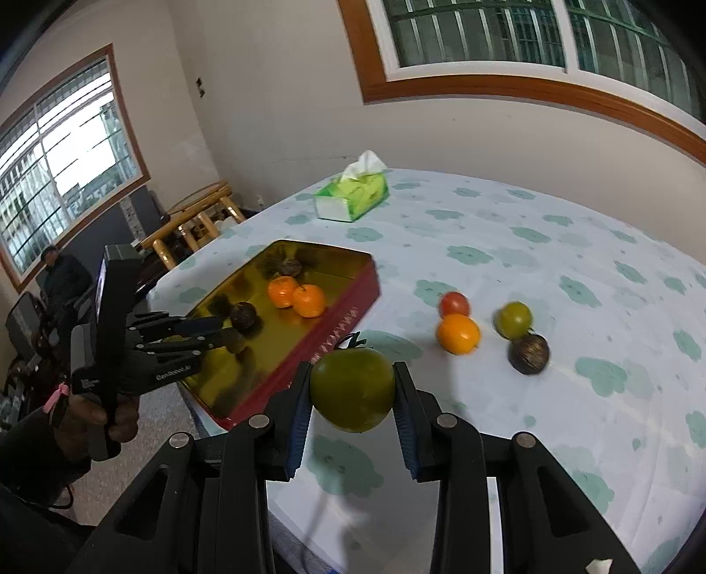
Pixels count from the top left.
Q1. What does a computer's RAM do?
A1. It temporarily holds the data and programs the computer is currently using.

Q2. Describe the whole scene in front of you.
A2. Your gripper is holding a round green fruit with a dark stem over a table covered in a pale cloth with green cloud-like shapes. On the table are a few loose fruits, a tissue box and an open box with a gold interior holding more fruit. At the left, someone's hand holds another black gripper over the box, and there are barred windows in the walls behind.

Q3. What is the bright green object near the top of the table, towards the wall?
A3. It is a box of tissues with a white tissue sticking out of the top.

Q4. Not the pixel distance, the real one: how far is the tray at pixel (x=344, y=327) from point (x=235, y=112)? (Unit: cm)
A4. 202.2 cm

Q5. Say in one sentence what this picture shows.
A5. Two black grippers are handling fruit at a cloth-covered table, with an open gold-lined box on the left side of it.

